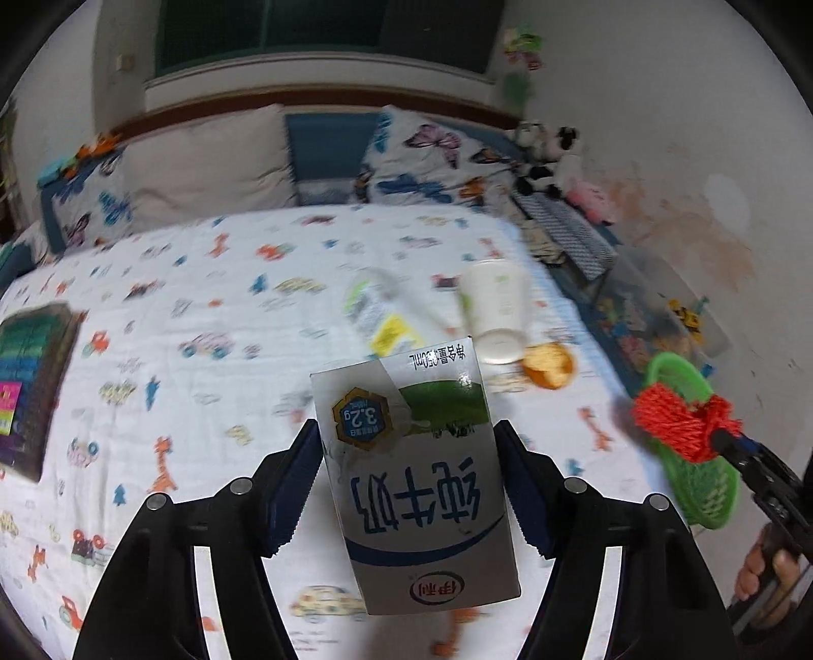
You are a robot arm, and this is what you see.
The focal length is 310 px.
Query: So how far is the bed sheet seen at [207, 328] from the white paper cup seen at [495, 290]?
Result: Straight line: 10.7in.
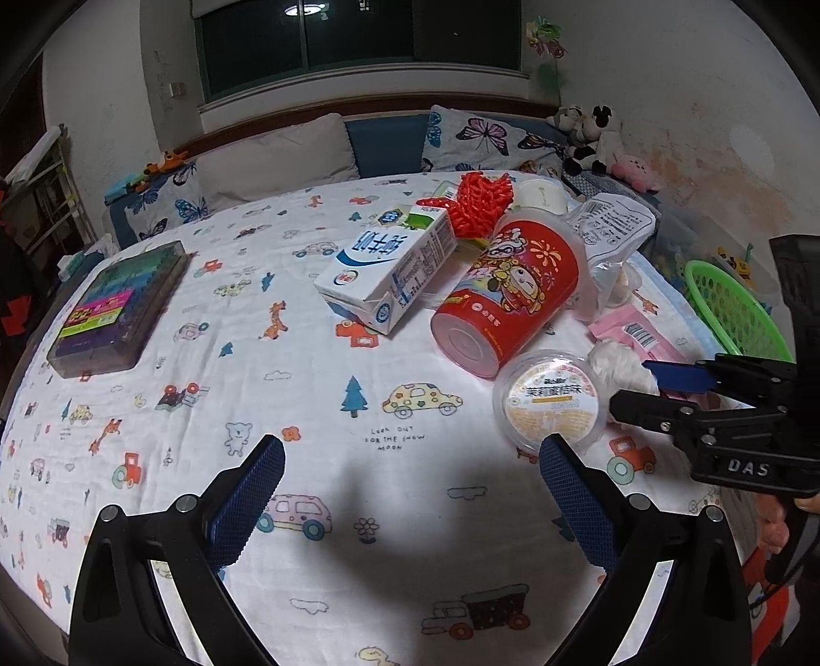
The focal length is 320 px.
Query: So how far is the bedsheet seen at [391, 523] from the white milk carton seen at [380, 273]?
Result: Straight line: 6.3in.
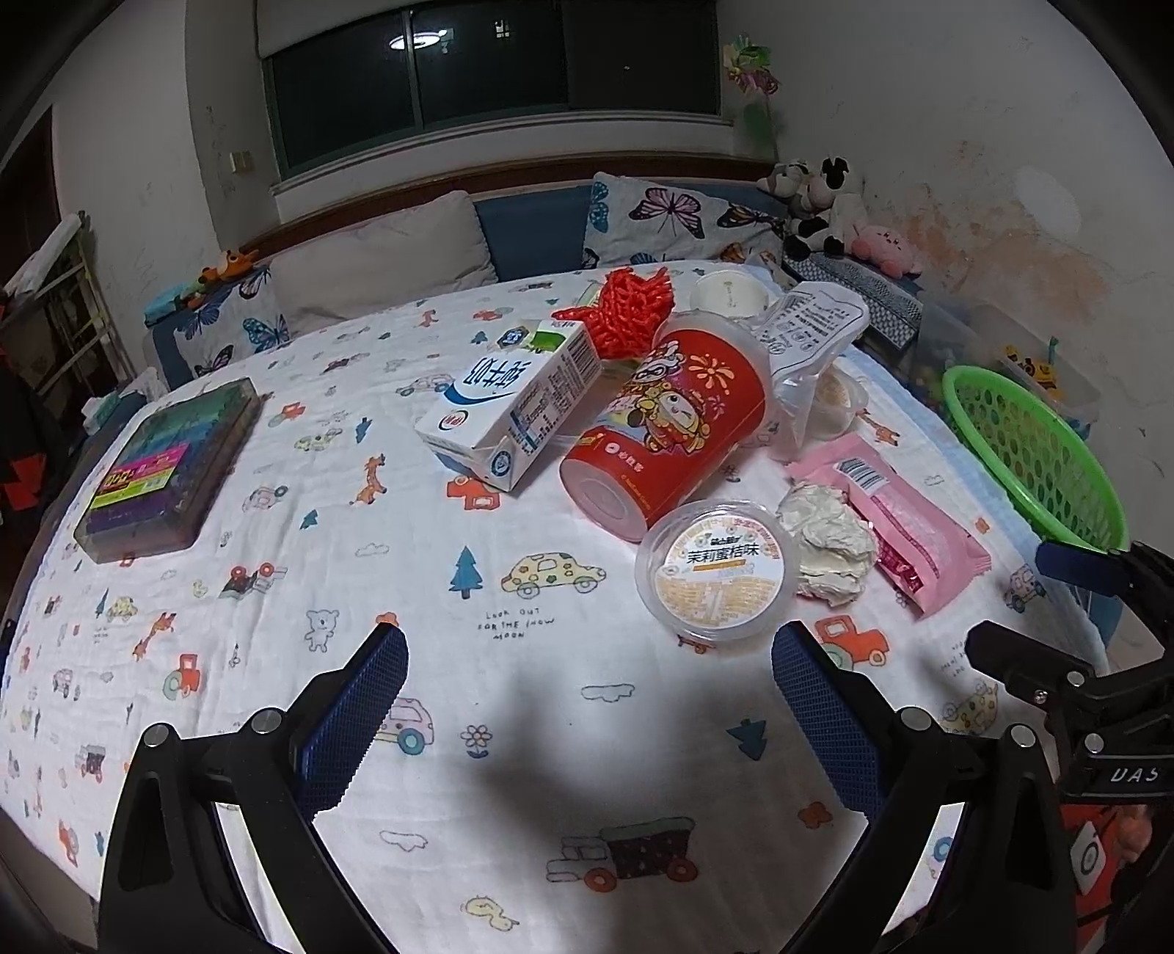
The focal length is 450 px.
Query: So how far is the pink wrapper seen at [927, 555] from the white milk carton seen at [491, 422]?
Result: Straight line: 9.4in.
